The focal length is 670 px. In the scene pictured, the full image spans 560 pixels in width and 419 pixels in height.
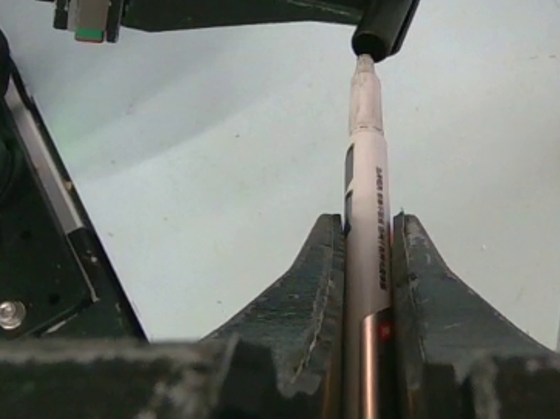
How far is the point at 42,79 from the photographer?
16.47 inches

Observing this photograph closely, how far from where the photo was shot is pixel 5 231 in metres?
0.376

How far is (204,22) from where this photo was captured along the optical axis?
7.40 inches

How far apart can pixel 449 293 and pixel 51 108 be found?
0.360 meters

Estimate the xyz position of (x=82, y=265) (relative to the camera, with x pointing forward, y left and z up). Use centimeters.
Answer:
(37.1, 10.2, -2.9)

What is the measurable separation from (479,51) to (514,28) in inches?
1.12

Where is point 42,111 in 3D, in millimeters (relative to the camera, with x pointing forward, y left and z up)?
(411, 138, 59)

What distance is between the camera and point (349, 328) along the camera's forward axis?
0.360 ft

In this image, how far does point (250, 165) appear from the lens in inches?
14.93

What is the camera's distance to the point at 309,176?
37.2 cm

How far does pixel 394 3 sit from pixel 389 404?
12.2 centimetres

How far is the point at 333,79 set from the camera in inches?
15.35

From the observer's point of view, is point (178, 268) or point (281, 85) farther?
point (281, 85)

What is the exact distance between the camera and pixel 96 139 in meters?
0.399

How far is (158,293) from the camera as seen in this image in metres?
0.363

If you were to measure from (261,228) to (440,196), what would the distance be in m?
0.099

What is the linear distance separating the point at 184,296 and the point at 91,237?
6.3 cm

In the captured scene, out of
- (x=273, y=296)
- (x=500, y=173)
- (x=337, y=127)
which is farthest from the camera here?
(x=337, y=127)

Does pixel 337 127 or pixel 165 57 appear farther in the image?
pixel 165 57

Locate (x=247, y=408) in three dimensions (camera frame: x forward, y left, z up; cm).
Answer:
(4.4, 0.2, -1.3)

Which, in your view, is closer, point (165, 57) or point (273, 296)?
point (273, 296)

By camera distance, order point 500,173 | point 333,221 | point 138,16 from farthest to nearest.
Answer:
point 500,173, point 138,16, point 333,221
